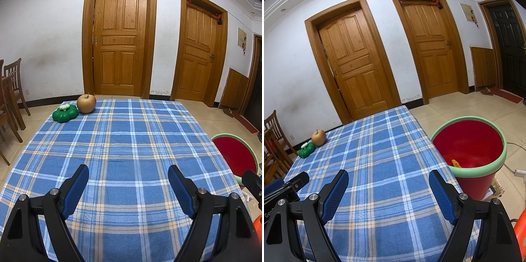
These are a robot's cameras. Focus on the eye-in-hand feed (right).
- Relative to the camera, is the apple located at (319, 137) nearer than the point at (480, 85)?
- Yes
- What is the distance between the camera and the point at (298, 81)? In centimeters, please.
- 138.3 cm
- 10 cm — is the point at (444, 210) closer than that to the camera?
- Yes
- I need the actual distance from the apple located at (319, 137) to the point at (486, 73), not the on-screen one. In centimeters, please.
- 282.8 cm
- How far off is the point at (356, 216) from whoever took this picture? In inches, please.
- 6.9 in
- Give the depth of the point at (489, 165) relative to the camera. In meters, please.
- 0.197 m
